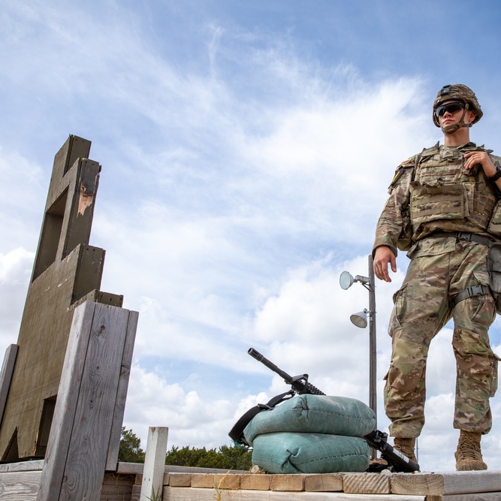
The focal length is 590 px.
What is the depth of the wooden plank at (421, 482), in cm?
162.6
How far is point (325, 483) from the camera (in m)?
1.883
